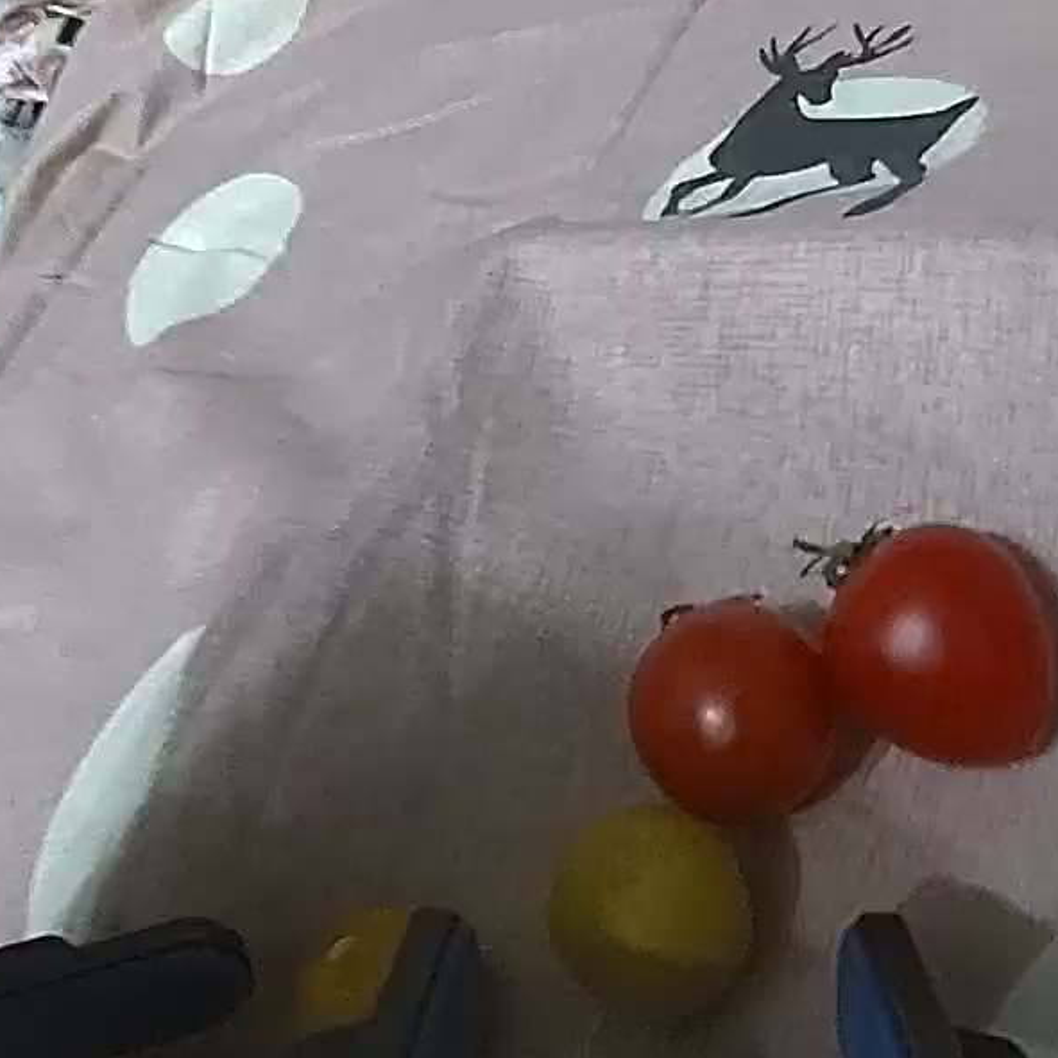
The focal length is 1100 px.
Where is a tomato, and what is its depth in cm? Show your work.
Pixel: (729, 704)
Edges: (708, 603), (751, 821)
Size in pixels = sqrt((751 - 708)^2 + (821 - 603)^2) = 222 px
Real size ≈ 2.8 cm
Depth = focal length * real size / size in pixels = 1100 * 2.8 / 222 = 13.9 cm
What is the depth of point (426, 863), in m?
0.16
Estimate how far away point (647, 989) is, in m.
0.13
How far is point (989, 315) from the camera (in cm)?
13.7
